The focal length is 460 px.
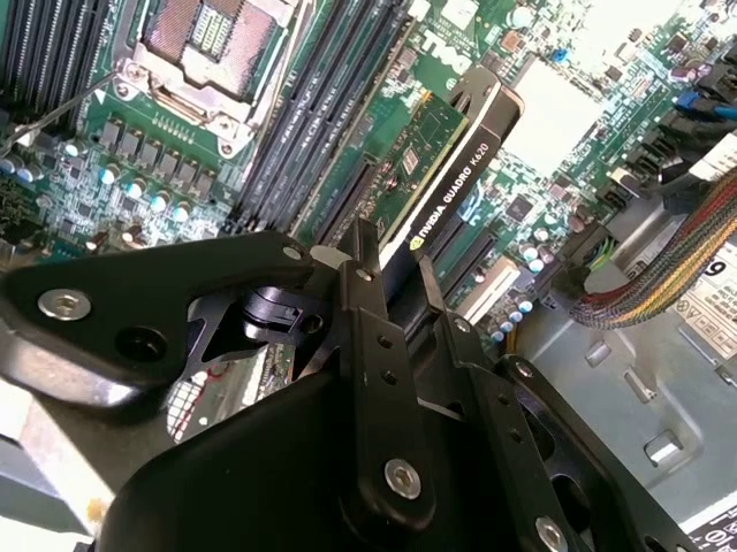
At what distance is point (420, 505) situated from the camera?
0.201ft

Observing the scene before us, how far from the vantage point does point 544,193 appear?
0.252 meters

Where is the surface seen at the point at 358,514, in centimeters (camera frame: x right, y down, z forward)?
(-0.1, 3.1, 5.9)

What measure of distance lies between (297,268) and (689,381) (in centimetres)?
17.3

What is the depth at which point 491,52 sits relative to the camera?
0.218 meters

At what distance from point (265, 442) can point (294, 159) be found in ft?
0.644

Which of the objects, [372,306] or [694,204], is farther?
[694,204]

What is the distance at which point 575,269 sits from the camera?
223mm

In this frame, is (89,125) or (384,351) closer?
(384,351)

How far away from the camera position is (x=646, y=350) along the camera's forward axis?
209mm

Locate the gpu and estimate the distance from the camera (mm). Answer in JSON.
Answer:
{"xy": [454, 173], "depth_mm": 129}

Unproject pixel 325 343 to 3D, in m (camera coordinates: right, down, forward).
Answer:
(-0.009, 0.015, 0.103)

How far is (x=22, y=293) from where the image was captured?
2.43 inches

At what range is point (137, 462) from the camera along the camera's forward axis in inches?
2.39

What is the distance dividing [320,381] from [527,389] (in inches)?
2.21

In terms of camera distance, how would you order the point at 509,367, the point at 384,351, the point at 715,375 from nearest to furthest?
the point at 384,351 → the point at 509,367 → the point at 715,375

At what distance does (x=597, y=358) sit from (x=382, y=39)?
0.625ft

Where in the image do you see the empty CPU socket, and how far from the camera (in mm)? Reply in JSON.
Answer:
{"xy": [200, 35], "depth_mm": 212}

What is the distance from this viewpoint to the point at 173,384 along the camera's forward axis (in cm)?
6.6
